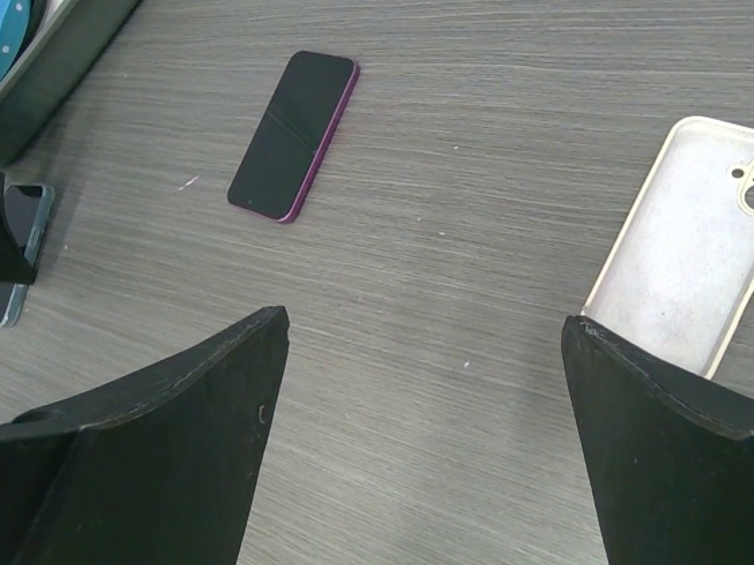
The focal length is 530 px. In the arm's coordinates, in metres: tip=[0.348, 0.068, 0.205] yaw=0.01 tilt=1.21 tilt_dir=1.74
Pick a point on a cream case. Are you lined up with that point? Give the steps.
Cream case: pixel (700, 251)
Going straight down, the gripper lands at: (543, 382)
Gap right in the picture ≈ 0.094 m
Gap up in the picture ≈ 0.070 m
Picture right, in the arm's axes = (cos(yaw), sin(yaw)) = (cos(0.01), sin(0.01)) = (1.000, 0.010)
Picture up, in the arm's axes = (-sin(yaw), cos(yaw)) = (-0.010, 1.000)
Move = gap right · picture right + gap up · picture up = 0.094 · (1.000, 0.010) + 0.070 · (-0.010, 1.000) = (0.093, 0.071) m
Target = tip + move = (0.348, 0.068) + (0.093, 0.071) = (0.441, 0.139) m
Distance to move = √(0.093² + 0.071²) = 0.117 m
Lined up (within 0.02 m)? 0.117 ≥ 0.02, so no
